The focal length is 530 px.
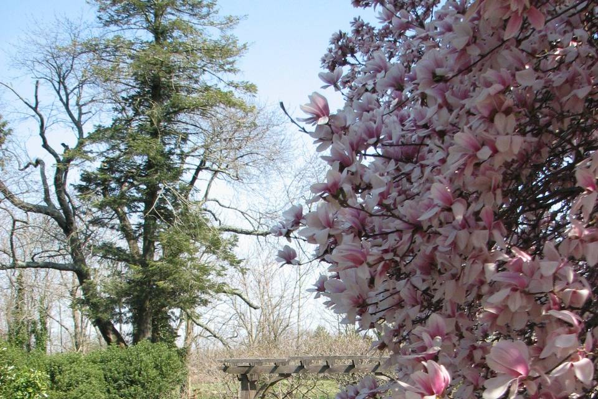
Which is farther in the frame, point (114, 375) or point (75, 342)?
point (75, 342)

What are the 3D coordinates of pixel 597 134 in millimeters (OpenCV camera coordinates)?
(743, -160, 1309)

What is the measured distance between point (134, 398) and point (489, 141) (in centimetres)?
1026

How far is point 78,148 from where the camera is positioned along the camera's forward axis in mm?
12406

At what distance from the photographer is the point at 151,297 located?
11.7 metres

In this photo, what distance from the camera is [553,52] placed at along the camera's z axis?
3.85ft

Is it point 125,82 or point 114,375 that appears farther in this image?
point 125,82

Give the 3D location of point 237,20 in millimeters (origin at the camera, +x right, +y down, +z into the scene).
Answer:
(-1627, -4700, 13812)

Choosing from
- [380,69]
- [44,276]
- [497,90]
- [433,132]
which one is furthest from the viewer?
[44,276]

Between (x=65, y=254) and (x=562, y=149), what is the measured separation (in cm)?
1360

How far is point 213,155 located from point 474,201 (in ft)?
40.0

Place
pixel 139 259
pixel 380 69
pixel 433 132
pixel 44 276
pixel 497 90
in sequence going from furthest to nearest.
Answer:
pixel 44 276 → pixel 139 259 → pixel 380 69 → pixel 433 132 → pixel 497 90

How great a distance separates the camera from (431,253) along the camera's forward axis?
1.07 metres

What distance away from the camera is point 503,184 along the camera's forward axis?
105 centimetres

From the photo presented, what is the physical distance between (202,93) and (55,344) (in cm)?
1033

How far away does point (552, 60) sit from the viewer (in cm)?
113

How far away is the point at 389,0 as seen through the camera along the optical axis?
2.22 m

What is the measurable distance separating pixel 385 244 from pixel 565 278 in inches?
13.3

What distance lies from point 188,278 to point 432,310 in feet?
34.5

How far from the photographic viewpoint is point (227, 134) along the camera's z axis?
12875 mm

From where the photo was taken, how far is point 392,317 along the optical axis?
1.20m

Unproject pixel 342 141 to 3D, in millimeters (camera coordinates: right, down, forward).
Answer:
(90, -120, 1092)

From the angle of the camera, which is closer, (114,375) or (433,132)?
(433,132)
